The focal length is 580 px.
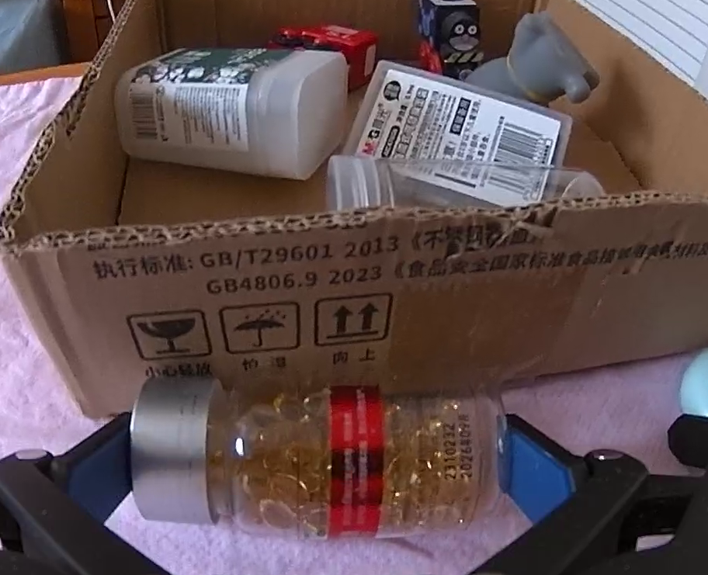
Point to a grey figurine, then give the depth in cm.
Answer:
(538, 66), 22.5 cm

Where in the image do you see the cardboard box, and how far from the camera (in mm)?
[406,291], 146 mm

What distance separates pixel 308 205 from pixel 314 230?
0.343ft

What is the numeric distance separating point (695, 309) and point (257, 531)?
0.159 metres

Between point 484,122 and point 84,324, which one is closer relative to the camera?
point 84,324

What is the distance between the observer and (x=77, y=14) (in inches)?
27.86

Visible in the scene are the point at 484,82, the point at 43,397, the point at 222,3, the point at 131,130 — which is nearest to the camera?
the point at 43,397

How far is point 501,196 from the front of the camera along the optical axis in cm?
21.6

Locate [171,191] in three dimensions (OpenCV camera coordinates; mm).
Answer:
(-74, -39, 226)

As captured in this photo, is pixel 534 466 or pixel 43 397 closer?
pixel 534 466

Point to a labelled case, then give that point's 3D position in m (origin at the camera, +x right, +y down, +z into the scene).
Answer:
[468, 120], at (0.047, -0.068, 0.226)

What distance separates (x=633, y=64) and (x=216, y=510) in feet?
0.869

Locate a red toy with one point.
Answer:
[328, 43]

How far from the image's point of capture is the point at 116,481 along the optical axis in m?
0.117

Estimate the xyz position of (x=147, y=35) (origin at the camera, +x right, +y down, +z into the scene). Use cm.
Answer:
(-10.8, -13.4, 27.2)

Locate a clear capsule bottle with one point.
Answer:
(328, 462)

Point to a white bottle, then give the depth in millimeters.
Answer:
[235,112], 200 millimeters

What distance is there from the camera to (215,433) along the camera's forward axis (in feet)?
0.434

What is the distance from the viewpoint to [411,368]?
6.69 inches

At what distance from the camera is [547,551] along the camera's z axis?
0.066 meters

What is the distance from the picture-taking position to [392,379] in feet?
0.565

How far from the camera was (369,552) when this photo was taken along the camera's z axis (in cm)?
15.0

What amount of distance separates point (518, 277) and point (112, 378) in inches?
4.54
